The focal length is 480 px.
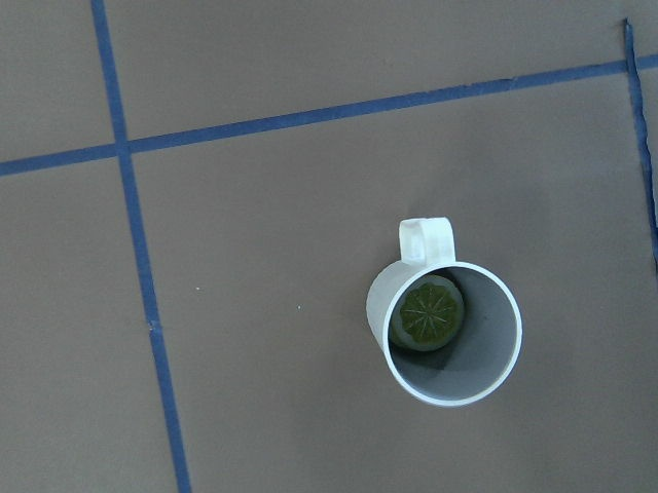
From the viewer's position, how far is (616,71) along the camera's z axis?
37.5 centimetres

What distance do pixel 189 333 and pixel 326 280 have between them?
0.366 feet

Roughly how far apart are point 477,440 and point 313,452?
131 mm

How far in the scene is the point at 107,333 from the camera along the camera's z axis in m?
0.361

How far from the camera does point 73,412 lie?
0.362 m

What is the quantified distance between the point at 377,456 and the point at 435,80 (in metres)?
0.296

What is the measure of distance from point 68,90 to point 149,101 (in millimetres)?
59

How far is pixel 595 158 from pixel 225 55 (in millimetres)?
298

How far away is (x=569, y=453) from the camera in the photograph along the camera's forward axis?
0.385 meters

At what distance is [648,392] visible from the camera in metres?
0.388

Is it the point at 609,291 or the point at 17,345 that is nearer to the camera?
the point at 17,345

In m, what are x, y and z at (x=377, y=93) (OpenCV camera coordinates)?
(0.037, -0.119, 0.365)

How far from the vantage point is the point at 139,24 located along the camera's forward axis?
0.354 meters

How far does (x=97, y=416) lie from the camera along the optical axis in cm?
36.3

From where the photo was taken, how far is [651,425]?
1.276ft

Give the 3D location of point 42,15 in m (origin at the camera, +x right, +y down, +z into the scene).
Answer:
(-0.211, -0.172, 0.349)

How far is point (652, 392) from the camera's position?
1.272ft

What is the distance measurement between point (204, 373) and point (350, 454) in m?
0.130

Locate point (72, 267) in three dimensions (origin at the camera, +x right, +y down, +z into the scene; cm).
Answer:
(-19.2, 1.4, 35.8)
